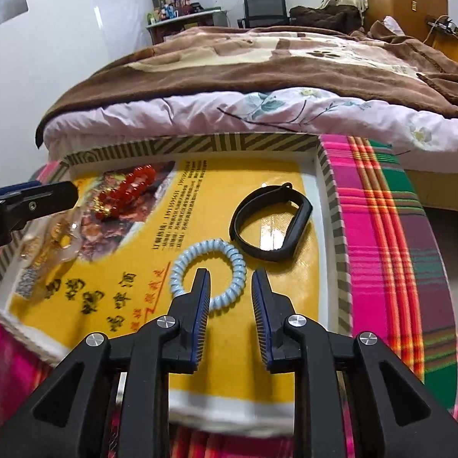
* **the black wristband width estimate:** 5.2 cm.
